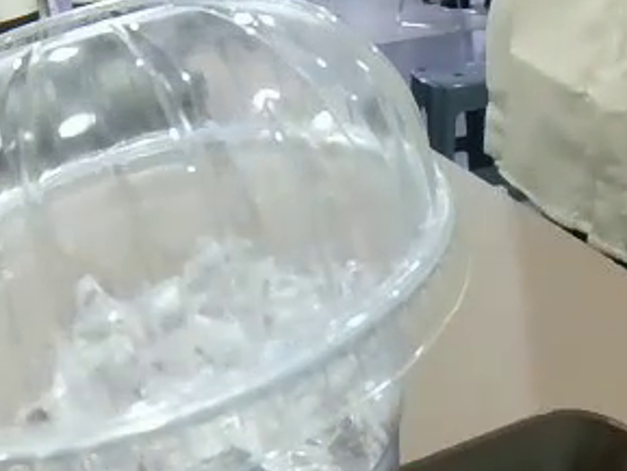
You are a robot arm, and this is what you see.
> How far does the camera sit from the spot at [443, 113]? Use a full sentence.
Looking through the camera, the spot at [443, 113] is about 2.318 m away.
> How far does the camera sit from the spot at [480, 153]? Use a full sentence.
Looking through the camera, the spot at [480, 153] is about 2.555 m away.
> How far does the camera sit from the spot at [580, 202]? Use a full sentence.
Looking through the camera, the spot at [580, 202] is about 0.519 m away.
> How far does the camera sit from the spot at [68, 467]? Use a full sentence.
Looking through the camera, the spot at [68, 467] is about 0.077 m away.
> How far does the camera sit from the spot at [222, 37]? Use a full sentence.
Looking through the camera, the spot at [222, 37] is about 0.096 m away.
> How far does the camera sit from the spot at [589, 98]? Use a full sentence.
Looking through the camera, the spot at [589, 98] is about 0.477 m away.
